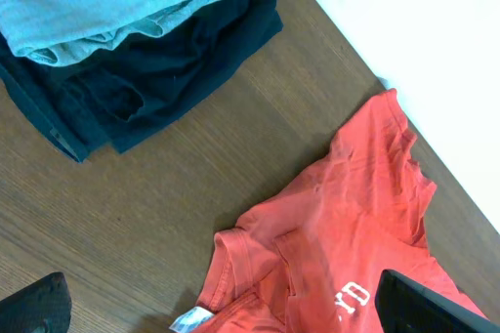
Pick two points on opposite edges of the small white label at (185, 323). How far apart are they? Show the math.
Real size ≈ 3.6 cm
Edges: (174, 331), (204, 310)
Size in pixels = √((204 − 174)² + (331 − 310)²) = 37 px
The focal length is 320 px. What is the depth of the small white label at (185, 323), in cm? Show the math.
Distance from the camera = focal length × real size / size in pixels = 320 × 3.6 / 37 = 31.1 cm
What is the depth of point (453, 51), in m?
0.342
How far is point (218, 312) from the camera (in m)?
0.329
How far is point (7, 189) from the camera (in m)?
0.264
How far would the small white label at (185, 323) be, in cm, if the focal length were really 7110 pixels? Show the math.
Distance from the camera = focal length × real size / size in pixels = 7110 × 3.6 / 37 = 691.8 cm
